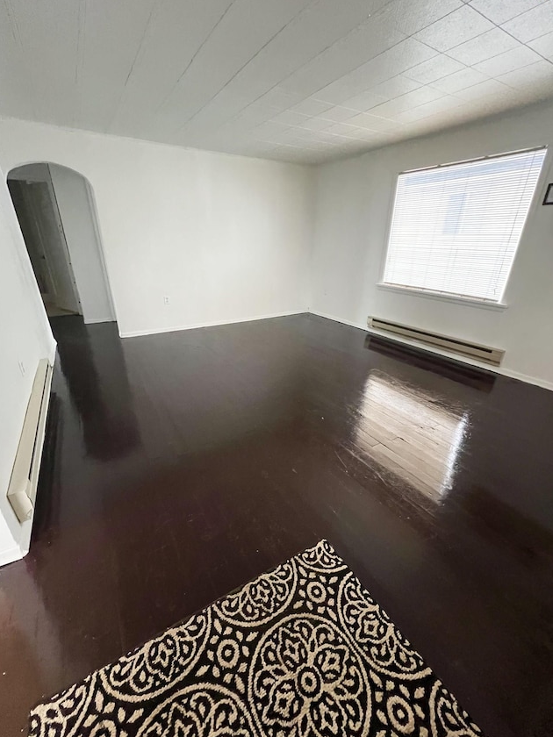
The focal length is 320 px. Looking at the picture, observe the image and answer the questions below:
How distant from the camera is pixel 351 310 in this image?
18.3 ft

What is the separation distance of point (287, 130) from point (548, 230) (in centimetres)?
293

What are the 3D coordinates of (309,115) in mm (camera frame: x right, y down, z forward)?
(329, -2541, 3250)

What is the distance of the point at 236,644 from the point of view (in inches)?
48.3

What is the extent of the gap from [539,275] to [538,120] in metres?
1.41

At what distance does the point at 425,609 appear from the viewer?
53.6 inches

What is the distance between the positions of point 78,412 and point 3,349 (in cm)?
100

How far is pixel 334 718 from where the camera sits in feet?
3.44

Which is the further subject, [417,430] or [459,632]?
[417,430]

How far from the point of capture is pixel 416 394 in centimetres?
327

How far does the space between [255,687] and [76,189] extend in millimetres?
6418

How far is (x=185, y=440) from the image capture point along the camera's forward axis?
2.45m

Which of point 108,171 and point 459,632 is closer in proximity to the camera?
point 459,632

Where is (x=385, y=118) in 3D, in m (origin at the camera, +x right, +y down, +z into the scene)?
(1.12, -2.57, 3.33)

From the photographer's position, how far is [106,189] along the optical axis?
409 cm

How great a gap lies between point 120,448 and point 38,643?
4.03 ft

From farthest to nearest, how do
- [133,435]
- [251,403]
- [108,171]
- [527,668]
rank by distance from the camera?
[108,171]
[251,403]
[133,435]
[527,668]

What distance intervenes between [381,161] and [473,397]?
3.51 metres

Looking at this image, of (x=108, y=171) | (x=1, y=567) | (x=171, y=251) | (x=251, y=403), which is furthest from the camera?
(x=171, y=251)

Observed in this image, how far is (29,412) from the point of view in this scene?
217 cm

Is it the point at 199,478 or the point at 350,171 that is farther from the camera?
the point at 350,171

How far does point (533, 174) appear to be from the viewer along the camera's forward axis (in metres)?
3.21

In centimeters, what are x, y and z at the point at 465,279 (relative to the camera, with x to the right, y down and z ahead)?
(230, -108, 394)
